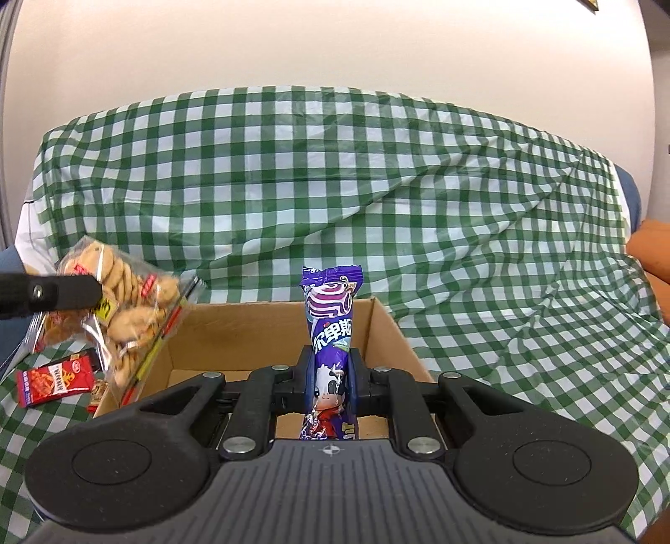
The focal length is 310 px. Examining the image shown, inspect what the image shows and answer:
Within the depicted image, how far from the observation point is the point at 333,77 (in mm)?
620

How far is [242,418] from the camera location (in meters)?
0.066

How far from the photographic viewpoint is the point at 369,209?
60.8 centimetres

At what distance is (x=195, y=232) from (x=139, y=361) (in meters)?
0.452

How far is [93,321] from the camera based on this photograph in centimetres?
13.0

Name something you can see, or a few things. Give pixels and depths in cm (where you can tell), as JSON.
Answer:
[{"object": "green checked cloth", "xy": [377, 188], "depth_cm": 59.5}, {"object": "box", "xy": [260, 335], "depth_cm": 37.8}, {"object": "red snack packet", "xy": [55, 379]}, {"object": "purple candy packet", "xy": [331, 331], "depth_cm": 11.9}]

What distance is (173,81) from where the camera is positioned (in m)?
0.569

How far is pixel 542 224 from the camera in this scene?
0.679 m

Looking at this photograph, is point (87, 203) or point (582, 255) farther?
point (582, 255)

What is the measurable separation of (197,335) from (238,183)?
0.328m

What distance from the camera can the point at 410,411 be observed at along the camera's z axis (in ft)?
0.232

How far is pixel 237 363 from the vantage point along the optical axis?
0.392 m

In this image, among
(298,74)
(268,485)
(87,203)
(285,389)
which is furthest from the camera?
(298,74)

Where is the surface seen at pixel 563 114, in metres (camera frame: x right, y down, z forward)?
(0.776, -0.553, 0.722)

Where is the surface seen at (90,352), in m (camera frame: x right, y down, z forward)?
(-0.394, 0.118, 0.395)

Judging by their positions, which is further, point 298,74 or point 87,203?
point 298,74

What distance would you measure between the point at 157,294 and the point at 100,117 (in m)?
0.657

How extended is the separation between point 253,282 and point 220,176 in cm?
21.8
